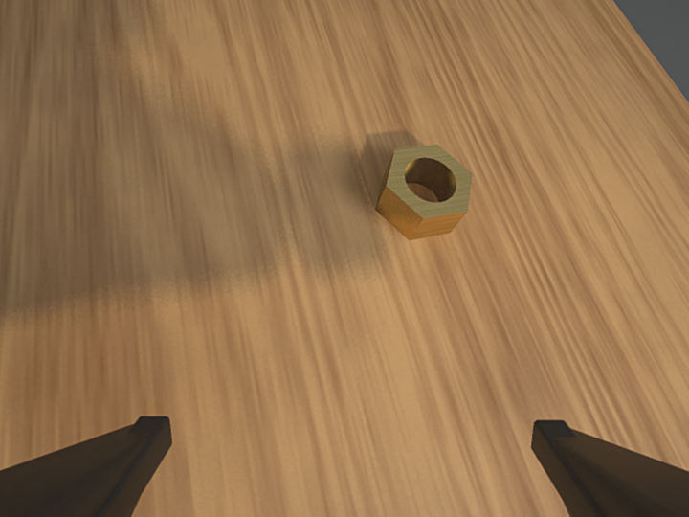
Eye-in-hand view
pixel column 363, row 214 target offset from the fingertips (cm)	0.5 to the right; 3.0 up; 9.7 forward
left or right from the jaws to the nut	right
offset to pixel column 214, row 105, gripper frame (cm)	5.8 to the left; 7.4 up; 11.7 forward
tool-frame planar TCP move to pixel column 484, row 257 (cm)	5.4 to the right; 1.3 up
